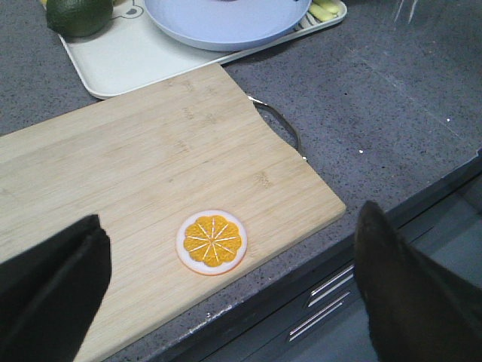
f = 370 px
If I'm looking through this camera, how far away is the wooden cutting board near <151, 173> in meters? 0.347
how wide would u say the orange slice near <212, 240> is
(Unit: meters) 0.058
Please tell me the depth of the orange slice near <212, 240> as seen from the camera. (Unit: meters) 0.304
